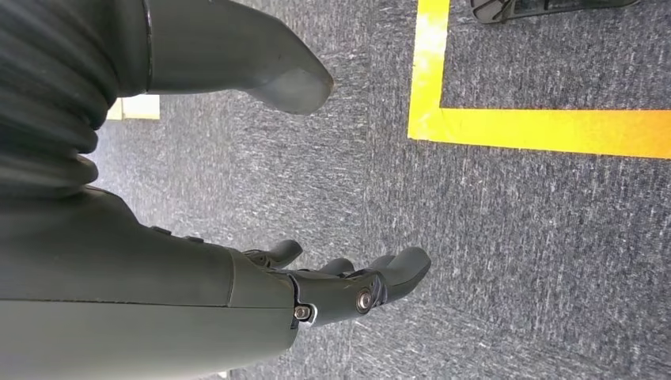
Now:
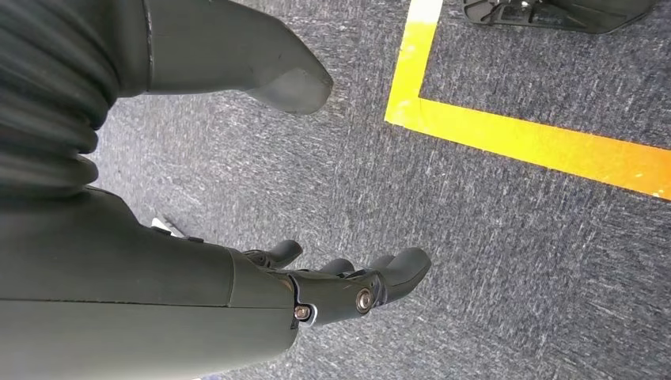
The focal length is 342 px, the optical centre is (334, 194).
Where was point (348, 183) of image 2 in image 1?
[379, 208]
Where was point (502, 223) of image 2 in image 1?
[556, 223]
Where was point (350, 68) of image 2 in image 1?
[365, 93]
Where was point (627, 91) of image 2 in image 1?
[669, 57]
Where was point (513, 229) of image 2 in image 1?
[570, 227]
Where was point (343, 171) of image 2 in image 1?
[372, 197]
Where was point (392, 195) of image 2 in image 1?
[428, 213]
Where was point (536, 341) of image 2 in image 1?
[627, 355]
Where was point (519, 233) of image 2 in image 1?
[579, 230]
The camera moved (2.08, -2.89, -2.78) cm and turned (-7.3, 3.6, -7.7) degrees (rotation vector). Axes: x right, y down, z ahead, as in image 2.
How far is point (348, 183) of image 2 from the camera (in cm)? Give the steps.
In image 1: (379, 208)
Lens distortion: small
Corrected for the turn = (379, 208) rotated by (7.3, -3.6, 7.7) degrees = (358, 169)
Shift in y = 169 - 183 = -14 px
Pixels from centre = 169 - 194 = -25 px
Depth = (focal length × move down - pixels from centre × move ahead) / shift = (342 × (-2.89) - (-25) × (-2.78)) / (-14) = (-988.38 - 69.5) / (-14) = -1057.88 / (-14) = 75.6 cm
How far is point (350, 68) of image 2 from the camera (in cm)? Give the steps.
In image 1: (365, 93)
Lens distortion: small
Corrected for the turn = (365, 93) rotated by (7.3, -3.6, 7.7) degrees = (361, 48)
Shift in y = 48 - 68 = -20 px
Pixels from centre = 48 - 194 = -146 px
Depth = (focal length × move down - pixels from centre × move ahead) / shift = (342 × (-2.89) - (-146) × (-2.78)) / (-20) = (-988.38 - 405.88) / (-20) = -1394.26 / (-20) = 69.7 cm
